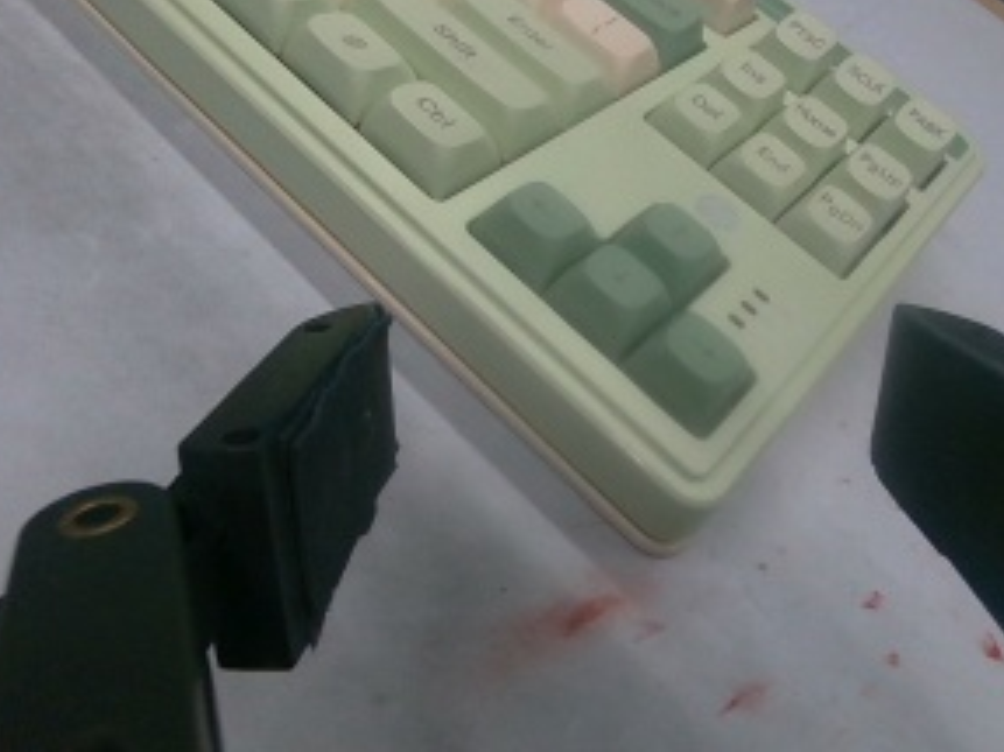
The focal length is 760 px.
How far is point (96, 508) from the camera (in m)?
0.066
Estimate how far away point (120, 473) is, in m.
0.116
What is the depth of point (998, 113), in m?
0.303
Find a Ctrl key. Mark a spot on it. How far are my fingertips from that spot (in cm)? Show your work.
Where the fingertips would meet: at (635, 376), depth ≈ 11.2 cm
Ctrl key: at (425, 131), depth ≈ 14.2 cm
Ahead = object depth − fingertip depth = 14.2 − 11.2 = 3.0 cm
Right of the fingertips ≈ -3.7 cm
Down from the fingertips ≈ -4.4 cm
Straight-line distance = √(ahead² + right² + down²) = √(3.0² + (-3.7)² + (-4.4)²) = 6.5 cm
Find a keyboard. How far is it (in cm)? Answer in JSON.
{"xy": [631, 183], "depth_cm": 16.1}
